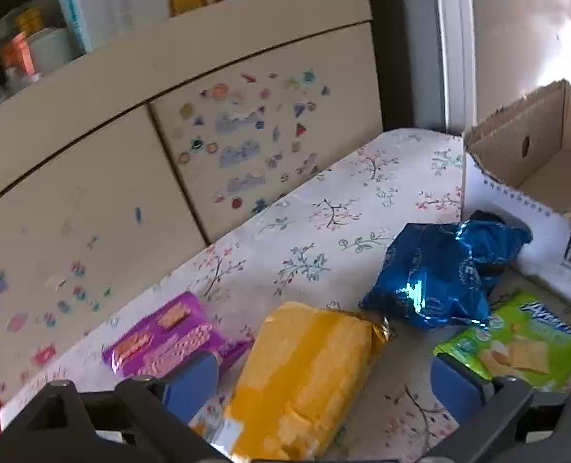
- the flowered table at pixel [330, 221] camera depth: 0.330 m
- depth reading for the blue foil bag at pixel [436, 277]: 0.190 m
- distance from the green cracker packet at pixel [518, 348] to the flowered table at pixel [330, 221]: 0.195 m
- the yellow packet at pixel [304, 374] camera range: 0.171 m
- the cream cabinet at pixel [238, 150] distance from lens: 0.336 m
- viewer distance to the green cracker packet at pixel [518, 348]: 0.170 m
- depth to the purple packet at pixel [172, 338]: 0.231 m
- shallower of the surface at [303, 442] and the surface at [397, 328]: the surface at [303, 442]
